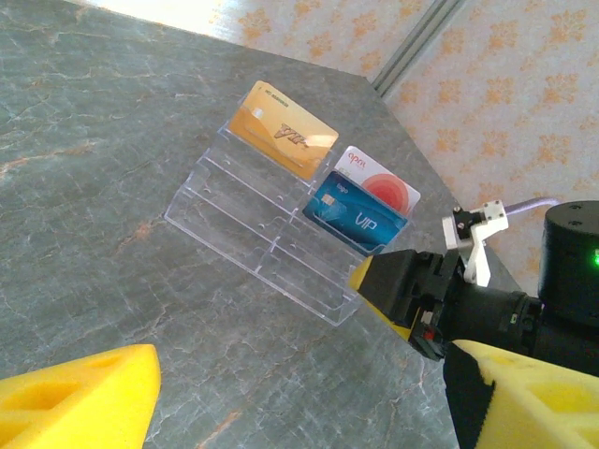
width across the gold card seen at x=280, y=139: 5.5 cm
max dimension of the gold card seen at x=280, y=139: 9.1 cm
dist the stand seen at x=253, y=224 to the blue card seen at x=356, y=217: 10.6 cm
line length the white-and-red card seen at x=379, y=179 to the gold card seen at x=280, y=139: 10.4 cm
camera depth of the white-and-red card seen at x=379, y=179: 36.3 cm
